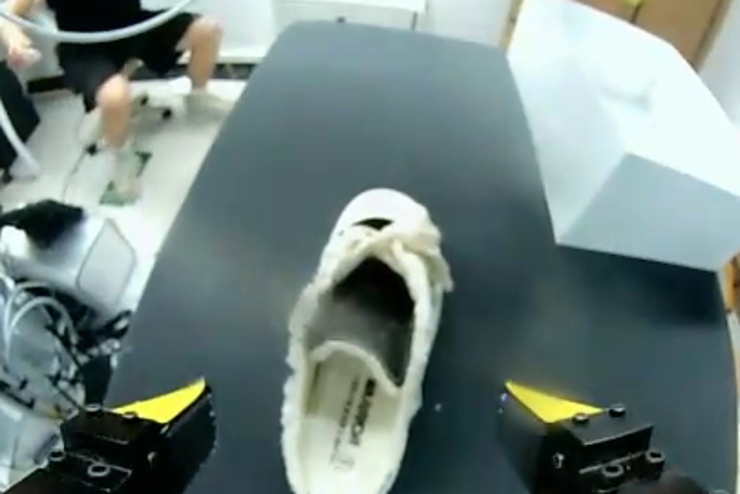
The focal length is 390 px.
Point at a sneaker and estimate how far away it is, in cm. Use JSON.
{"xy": [360, 354], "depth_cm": 22.3}
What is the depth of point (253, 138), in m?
0.42
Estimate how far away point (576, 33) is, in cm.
48.5
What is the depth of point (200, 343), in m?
0.30
